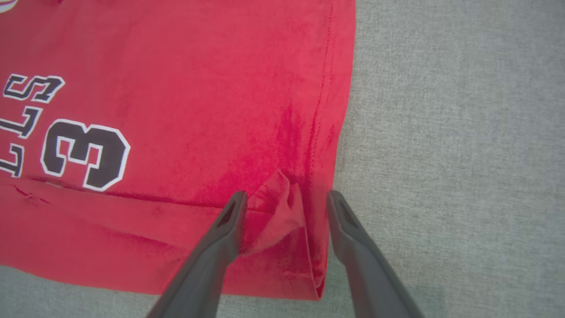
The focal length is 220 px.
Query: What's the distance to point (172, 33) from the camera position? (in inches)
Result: About 5.8 in from the camera.
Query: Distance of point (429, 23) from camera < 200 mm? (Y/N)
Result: Y
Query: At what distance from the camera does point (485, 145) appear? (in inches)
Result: I'd say 4.8 in.
